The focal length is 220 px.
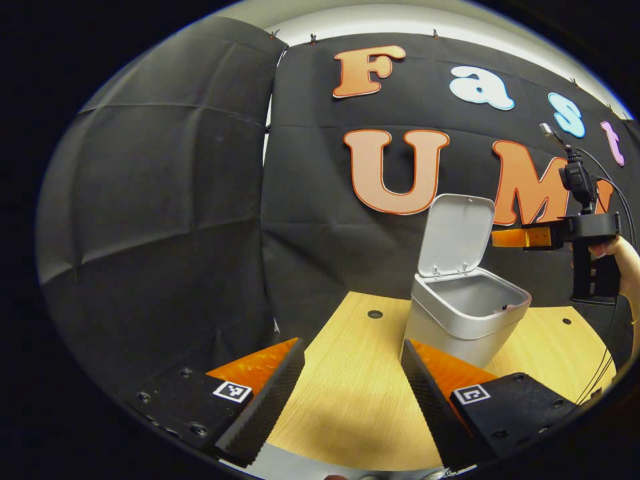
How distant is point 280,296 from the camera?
877 millimetres

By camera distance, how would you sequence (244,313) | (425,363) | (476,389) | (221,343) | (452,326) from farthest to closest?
1. (244,313)
2. (221,343)
3. (452,326)
4. (425,363)
5. (476,389)

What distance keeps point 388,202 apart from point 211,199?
54.9 cm

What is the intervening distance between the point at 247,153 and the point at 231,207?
218 millimetres

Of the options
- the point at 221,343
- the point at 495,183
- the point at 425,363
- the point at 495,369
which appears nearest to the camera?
the point at 425,363

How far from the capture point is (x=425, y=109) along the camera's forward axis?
0.50m

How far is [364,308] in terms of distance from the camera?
775mm

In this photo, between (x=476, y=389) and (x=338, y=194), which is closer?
(x=476, y=389)

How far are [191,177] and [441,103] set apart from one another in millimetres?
782

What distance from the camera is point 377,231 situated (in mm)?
728

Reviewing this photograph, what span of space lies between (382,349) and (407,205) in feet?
1.69

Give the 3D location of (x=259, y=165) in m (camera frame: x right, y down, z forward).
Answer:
(-0.230, -0.307, 0.716)

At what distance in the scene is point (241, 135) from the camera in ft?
1.97

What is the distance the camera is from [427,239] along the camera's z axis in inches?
15.76

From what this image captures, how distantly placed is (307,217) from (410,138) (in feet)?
1.50

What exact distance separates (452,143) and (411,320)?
59.1 cm

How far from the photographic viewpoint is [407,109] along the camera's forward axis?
0.52m

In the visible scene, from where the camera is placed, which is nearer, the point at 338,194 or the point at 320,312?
the point at 338,194

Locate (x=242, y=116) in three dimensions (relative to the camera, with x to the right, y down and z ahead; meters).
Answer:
(-0.280, -0.466, 0.572)

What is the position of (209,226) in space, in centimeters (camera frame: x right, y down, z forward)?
(-32.3, -4.6, 56.2)

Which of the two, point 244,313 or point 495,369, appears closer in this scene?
point 495,369

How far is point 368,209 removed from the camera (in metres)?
0.71

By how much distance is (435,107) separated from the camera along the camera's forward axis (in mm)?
481
